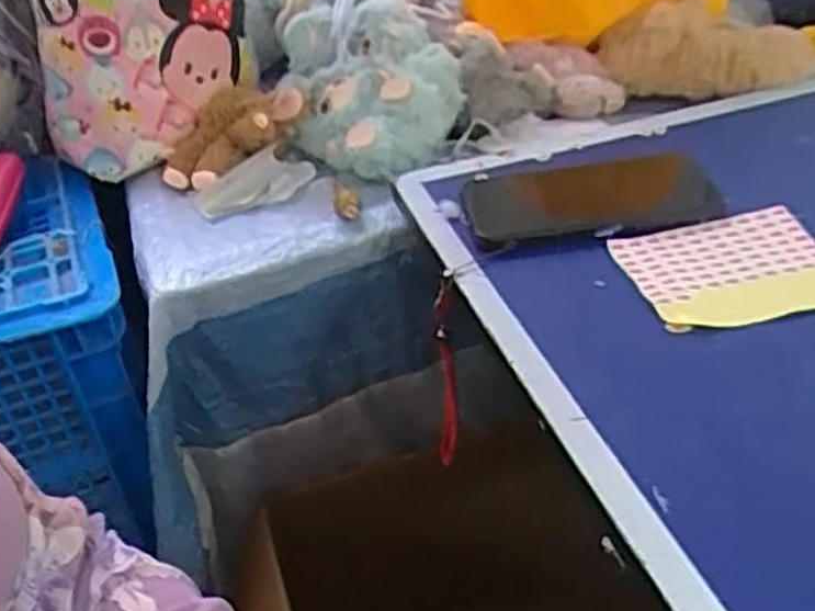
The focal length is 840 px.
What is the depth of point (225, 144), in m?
0.690
